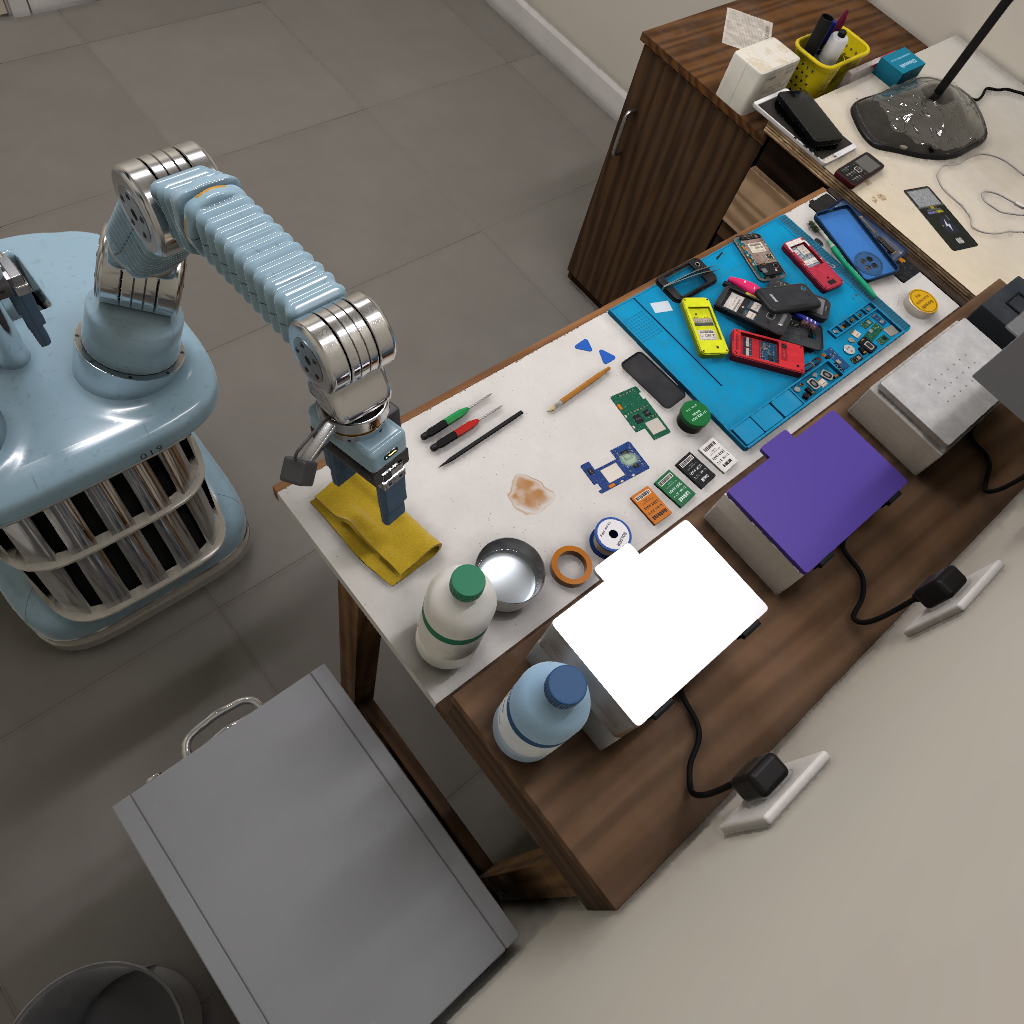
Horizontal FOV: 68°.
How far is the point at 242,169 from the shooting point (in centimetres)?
219.0

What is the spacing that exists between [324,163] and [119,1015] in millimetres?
2136

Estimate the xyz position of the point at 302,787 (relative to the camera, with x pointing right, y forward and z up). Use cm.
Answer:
(-24.9, 89.9, -32.8)

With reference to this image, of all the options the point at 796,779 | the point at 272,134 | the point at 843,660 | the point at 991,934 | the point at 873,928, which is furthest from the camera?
the point at 272,134

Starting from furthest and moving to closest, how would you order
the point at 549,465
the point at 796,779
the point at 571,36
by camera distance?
the point at 571,36, the point at 549,465, the point at 796,779

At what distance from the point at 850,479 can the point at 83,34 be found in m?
2.651

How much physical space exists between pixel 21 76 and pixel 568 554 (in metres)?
2.346

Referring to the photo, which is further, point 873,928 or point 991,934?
point 873,928

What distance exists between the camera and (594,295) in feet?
7.097

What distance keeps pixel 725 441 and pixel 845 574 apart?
0.261 meters

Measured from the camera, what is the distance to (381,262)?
83.80 inches

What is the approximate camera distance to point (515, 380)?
1063 millimetres

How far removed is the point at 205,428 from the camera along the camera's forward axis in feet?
5.856

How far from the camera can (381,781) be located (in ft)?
3.015

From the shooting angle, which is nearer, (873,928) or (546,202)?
(873,928)

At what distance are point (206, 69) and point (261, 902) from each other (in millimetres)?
2458

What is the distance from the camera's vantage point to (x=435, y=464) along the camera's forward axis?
3.200 ft

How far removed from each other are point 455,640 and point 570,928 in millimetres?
325

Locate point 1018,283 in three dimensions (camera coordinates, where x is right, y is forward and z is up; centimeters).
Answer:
(79.0, 117.9, 35.6)

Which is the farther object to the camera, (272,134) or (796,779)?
(272,134)

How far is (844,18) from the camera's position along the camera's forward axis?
152.3 centimetres

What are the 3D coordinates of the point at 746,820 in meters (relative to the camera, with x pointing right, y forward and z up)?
(0.190, 0.614, -0.251)

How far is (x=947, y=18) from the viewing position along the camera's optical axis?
1.760 m
